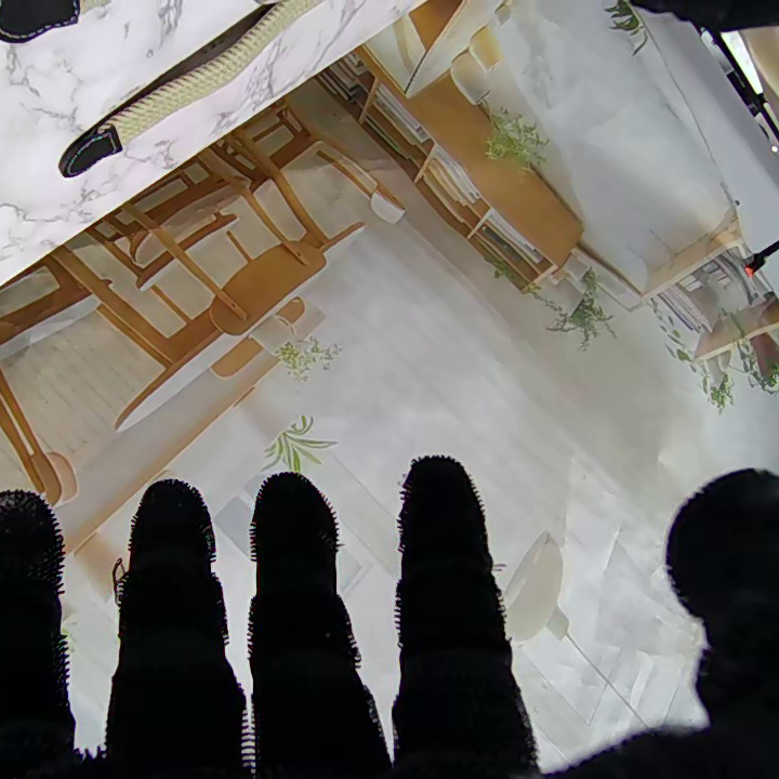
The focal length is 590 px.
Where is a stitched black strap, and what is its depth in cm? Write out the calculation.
Location: (96, 144)
Edge pixels: (58, 167), (116, 133)
Span in the image = √((116 − 58)² + (167 − 133)²) = 67 px
Real span ≈ 3.8 cm
Depth = focal length × real span ÷ span in the image = 590 × 3.8 ÷ 67 = 33.5 cm
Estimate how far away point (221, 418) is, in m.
0.60
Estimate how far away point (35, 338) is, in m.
0.56
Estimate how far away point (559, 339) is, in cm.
84.2
